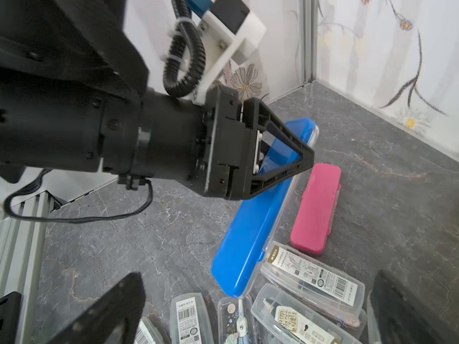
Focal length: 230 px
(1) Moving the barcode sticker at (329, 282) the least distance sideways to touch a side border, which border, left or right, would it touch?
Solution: Right.
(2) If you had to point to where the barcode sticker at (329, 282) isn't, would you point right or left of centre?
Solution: Left.
